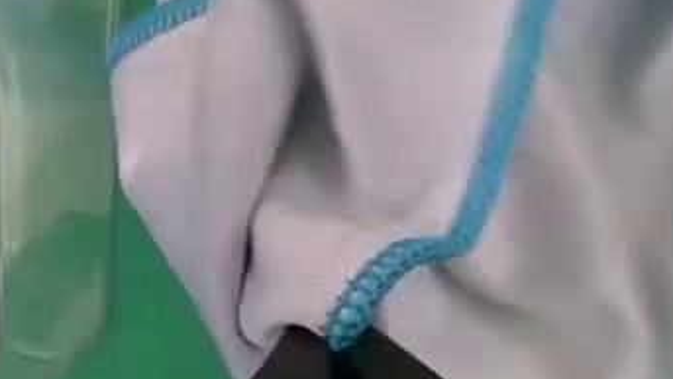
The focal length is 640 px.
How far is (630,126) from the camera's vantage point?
0.530 ft

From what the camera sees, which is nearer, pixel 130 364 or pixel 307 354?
pixel 307 354

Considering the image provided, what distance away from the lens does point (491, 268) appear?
0.526ft

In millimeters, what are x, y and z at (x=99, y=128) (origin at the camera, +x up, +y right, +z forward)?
(19, -73, 193)

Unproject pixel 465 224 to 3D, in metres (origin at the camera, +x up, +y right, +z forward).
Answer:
(-0.008, 0.027, 0.138)

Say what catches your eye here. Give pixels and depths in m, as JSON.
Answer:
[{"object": "grey-blue towel", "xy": [577, 191], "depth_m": 0.160}]

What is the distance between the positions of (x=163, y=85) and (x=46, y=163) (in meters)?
0.083

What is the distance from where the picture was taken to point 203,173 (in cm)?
13.3

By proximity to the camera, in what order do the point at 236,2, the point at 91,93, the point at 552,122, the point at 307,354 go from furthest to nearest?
1. the point at 91,93
2. the point at 552,122
3. the point at 236,2
4. the point at 307,354

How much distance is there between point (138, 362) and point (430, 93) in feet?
0.458

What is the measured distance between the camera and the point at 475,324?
16.6 centimetres

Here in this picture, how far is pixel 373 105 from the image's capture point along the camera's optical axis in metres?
0.132

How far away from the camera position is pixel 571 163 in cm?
15.9

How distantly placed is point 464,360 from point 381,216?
0.057m

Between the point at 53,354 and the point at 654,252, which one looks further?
the point at 53,354

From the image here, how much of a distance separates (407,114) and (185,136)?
0.047 meters

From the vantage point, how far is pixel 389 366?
84 millimetres

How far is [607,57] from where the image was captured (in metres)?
0.159
